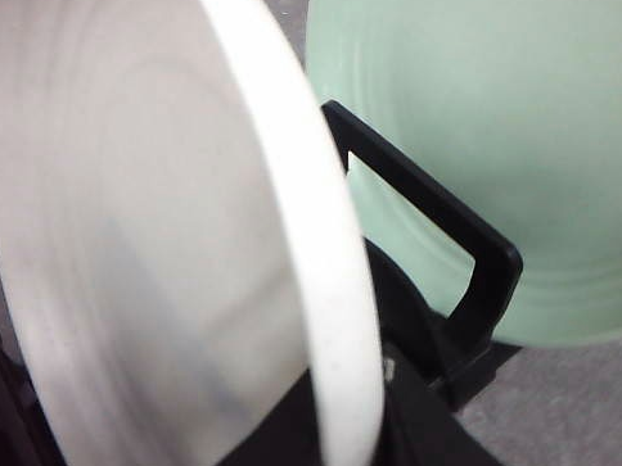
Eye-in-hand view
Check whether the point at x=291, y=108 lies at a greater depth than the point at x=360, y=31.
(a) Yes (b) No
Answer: b
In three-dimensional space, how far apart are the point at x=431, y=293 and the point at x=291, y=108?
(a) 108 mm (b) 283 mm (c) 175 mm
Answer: c
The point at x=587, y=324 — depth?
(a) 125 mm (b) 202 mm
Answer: b
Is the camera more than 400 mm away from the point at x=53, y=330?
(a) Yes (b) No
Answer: b
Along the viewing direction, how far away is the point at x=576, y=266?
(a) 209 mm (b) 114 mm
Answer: a
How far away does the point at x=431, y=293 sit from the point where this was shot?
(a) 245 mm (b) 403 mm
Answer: a
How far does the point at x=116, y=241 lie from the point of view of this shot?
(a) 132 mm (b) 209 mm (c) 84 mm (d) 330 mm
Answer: b
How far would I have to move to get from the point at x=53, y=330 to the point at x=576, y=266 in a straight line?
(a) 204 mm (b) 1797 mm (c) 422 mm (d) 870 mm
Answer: a
